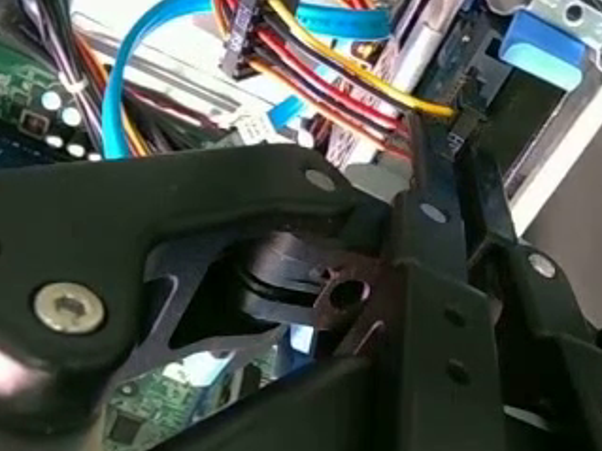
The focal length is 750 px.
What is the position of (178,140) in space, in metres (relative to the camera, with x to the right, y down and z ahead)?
(-0.043, -0.030, 0.273)

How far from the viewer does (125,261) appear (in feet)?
0.272

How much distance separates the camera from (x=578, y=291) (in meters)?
0.252

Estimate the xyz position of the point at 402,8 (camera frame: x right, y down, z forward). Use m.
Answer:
(0.029, -0.062, 0.209)

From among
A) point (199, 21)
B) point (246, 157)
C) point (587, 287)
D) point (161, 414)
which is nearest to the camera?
point (246, 157)

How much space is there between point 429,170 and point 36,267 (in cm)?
7.3

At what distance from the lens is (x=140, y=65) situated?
1.053ft

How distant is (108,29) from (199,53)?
0.038 m

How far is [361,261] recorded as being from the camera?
0.365ft

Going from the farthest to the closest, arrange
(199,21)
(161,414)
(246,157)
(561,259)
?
(161,414) → (199,21) → (561,259) → (246,157)

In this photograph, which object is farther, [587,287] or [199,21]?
[199,21]

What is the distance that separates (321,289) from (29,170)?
0.045 m

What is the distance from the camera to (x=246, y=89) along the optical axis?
12.66 inches

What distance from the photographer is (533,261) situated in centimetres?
11.9

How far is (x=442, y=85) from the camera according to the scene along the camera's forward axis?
0.162m

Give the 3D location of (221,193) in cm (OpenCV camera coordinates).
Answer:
(-1.0, -0.4, 10.0)

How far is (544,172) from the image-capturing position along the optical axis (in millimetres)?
163

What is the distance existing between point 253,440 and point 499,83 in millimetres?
106

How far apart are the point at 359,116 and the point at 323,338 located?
56mm

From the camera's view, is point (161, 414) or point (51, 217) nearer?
point (51, 217)

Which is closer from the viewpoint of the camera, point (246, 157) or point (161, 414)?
point (246, 157)

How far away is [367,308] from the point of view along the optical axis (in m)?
0.102

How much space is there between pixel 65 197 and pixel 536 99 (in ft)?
0.349
